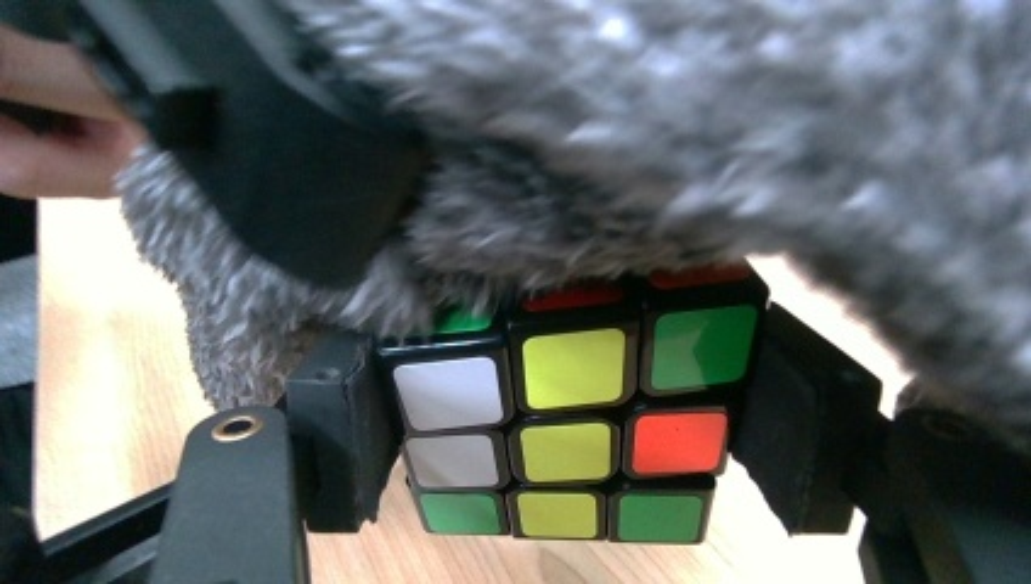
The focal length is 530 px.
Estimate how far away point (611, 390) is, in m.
0.101
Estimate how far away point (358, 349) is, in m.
0.094
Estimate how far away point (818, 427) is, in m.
0.084
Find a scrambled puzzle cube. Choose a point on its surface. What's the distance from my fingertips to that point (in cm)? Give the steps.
Where the fingertips would meet: at (555, 322), depth ≈ 11.2 cm
Scrambled puzzle cube: at (567, 395), depth ≈ 10.1 cm
Ahead = object depth - fingertip depth = 10.1 - 11.2 = -1.1 cm
Right of the fingertips ≈ 0.1 cm
Down from the fingertips ≈ 1.3 cm
Total distance = sqrt(ahead^2 + right^2 + down^2) = sqrt((-1.1)^2 + 0.1^2 + 1.3^2) = 1.7 cm
